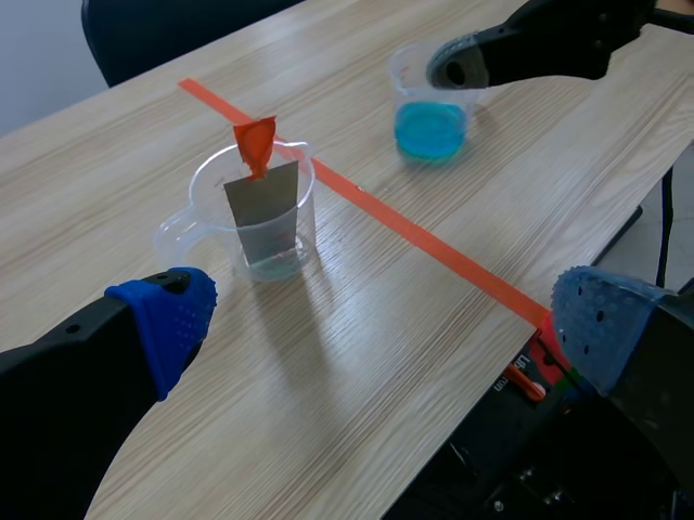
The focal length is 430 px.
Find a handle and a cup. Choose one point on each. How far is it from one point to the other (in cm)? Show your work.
Handle: pixel (181, 230), depth ~ 38.9 cm
Cup: pixel (432, 116), depth ~ 40.7 cm
Difference in the image plane ~ 25.8 cm
Depth difference = 40.7 - 38.9 = 1.8 cm
Straight-line distance = sqrt(difference in the image plane**2 + depth difference**2) = sqrt(25.8**2 + 1.8**2) = 25.9 cm
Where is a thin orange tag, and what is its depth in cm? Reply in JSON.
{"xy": [254, 135], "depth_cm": 19.8}
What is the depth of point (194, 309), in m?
0.10
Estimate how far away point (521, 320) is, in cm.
33.2
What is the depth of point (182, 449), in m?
0.29
